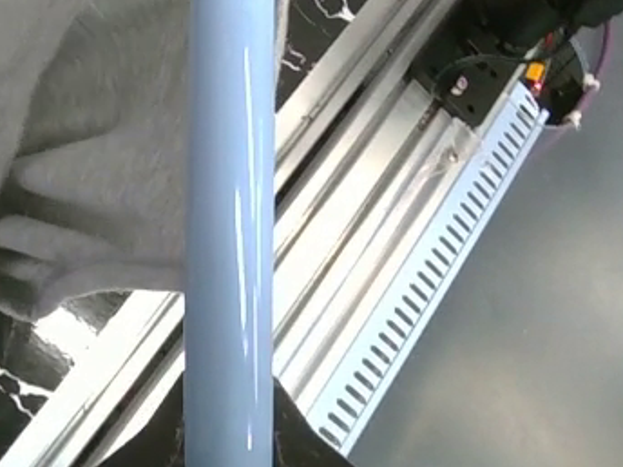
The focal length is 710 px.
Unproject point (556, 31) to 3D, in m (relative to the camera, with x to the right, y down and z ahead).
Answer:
(0.194, -0.160, 0.595)

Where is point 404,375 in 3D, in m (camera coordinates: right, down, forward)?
(0.062, 0.096, 0.480)

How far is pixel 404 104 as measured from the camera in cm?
52.7

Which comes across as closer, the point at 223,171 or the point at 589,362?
the point at 223,171

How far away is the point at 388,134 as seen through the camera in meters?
0.515

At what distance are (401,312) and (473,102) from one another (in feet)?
0.565

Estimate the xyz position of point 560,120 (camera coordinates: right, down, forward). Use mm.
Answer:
(200, -90, 599)

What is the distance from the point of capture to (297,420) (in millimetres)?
106

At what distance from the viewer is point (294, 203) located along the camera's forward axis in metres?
0.468

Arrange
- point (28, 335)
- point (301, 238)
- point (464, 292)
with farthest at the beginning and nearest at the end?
point (464, 292)
point (301, 238)
point (28, 335)

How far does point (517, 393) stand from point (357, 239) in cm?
16.9

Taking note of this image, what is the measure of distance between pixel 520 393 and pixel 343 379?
0.151 meters

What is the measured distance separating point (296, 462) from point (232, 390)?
12 mm

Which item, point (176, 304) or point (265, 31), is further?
point (176, 304)

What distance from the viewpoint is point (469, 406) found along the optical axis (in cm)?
50.1

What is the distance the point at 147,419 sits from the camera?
102 millimetres

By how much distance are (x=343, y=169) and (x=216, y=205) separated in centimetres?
40.2

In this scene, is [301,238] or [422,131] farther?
[422,131]

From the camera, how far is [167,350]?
1.337 feet

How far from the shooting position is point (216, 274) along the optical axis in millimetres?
91

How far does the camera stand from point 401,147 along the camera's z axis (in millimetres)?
518

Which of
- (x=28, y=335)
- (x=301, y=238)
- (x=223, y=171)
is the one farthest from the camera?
(x=301, y=238)

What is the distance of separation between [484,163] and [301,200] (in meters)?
0.162
